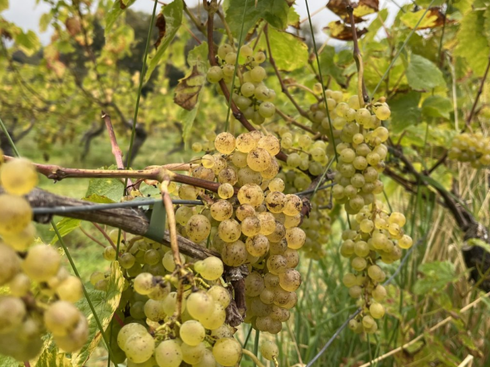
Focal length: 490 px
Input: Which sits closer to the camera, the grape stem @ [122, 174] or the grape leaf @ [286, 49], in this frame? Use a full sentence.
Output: The nearer to the camera, of the grape stem @ [122, 174] and the grape leaf @ [286, 49], is the grape stem.
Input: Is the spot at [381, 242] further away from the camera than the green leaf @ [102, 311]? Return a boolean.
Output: true
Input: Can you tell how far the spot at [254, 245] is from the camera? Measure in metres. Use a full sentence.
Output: In this image, the depth of the spot at [254, 245] is roughly 0.266 m.
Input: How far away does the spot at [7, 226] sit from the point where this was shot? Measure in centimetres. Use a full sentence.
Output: In this image, the depth of the spot at [7, 226] is roughly 16.3 cm.
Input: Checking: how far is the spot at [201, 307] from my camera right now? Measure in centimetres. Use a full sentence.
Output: The range from the camera to the spot at [201, 307] is 20.9 cm.
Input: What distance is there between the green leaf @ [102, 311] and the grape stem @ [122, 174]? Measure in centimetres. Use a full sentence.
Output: The direct distance between the green leaf @ [102, 311] and the grape stem @ [122, 174] works out to 9.6 cm.
